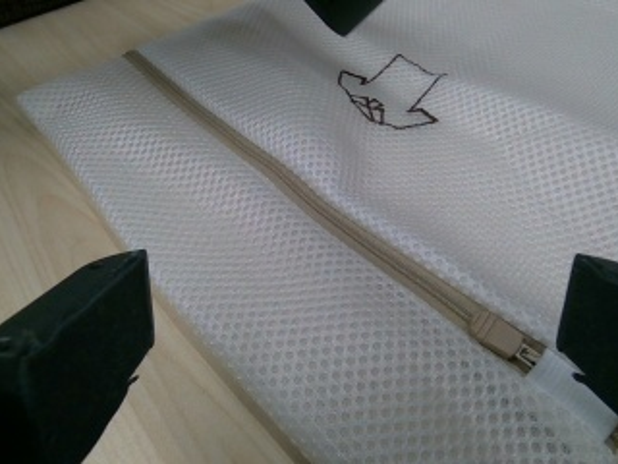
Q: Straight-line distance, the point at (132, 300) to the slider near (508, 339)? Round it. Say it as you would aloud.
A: five inches
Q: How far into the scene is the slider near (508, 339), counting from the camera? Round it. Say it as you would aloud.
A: six inches
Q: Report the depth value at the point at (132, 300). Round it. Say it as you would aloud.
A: three inches
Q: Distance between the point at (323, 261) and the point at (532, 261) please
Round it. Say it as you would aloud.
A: three inches
